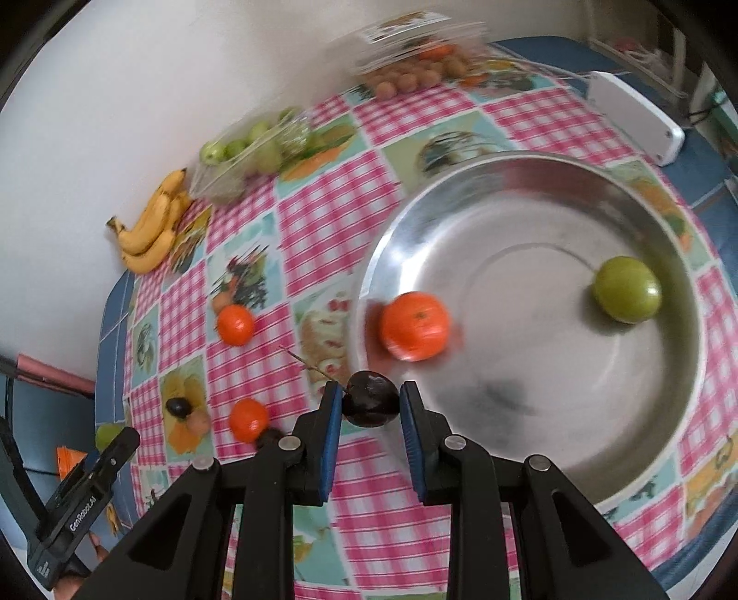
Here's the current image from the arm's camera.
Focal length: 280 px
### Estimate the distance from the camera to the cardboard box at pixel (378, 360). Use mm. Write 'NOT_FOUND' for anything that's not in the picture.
NOT_FOUND

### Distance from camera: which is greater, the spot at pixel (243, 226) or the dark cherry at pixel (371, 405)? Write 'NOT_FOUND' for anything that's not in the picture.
In terms of distance to the camera, between the spot at pixel (243, 226) and the dark cherry at pixel (371, 405) the larger belongs to the spot at pixel (243, 226).

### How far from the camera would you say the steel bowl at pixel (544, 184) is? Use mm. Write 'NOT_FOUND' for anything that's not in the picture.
The steel bowl at pixel (544, 184) appears at a camera distance of 159 mm.

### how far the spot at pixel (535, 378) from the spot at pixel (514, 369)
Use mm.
Measured point to point, the spot at pixel (535, 378) and the spot at pixel (514, 369) are 15 mm apart.

